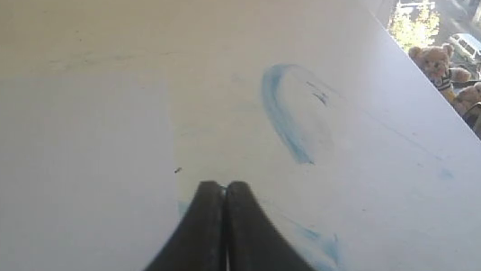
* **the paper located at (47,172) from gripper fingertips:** 25.3 centimetres.
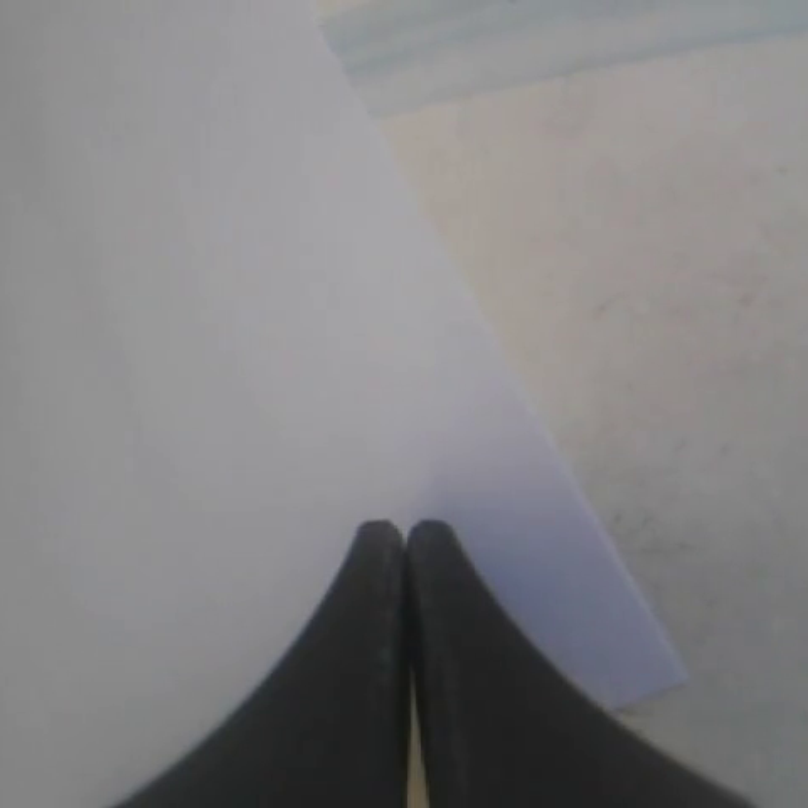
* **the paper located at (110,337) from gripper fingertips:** 7.7 centimetres.
